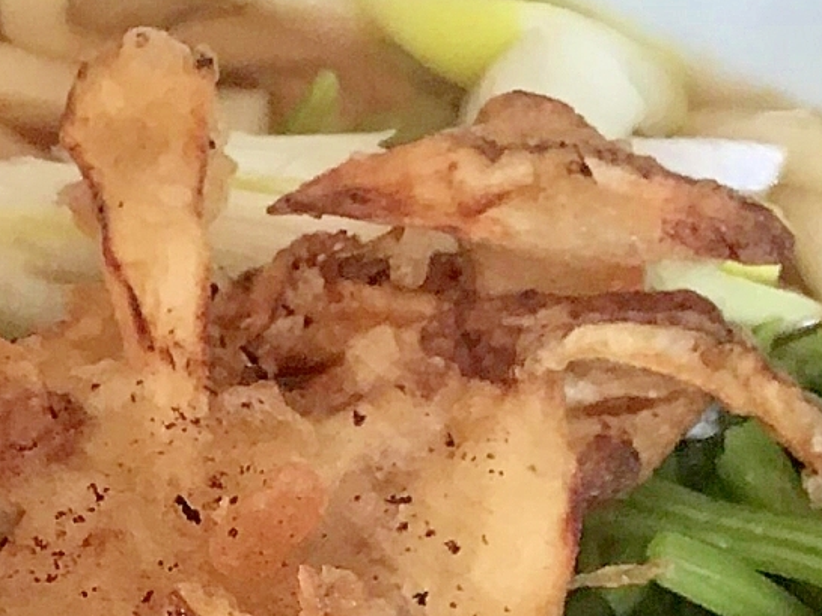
From the camera, how far is the white leek slice at [587, 74] (millimeters)?
Answer:
roughly 232 mm
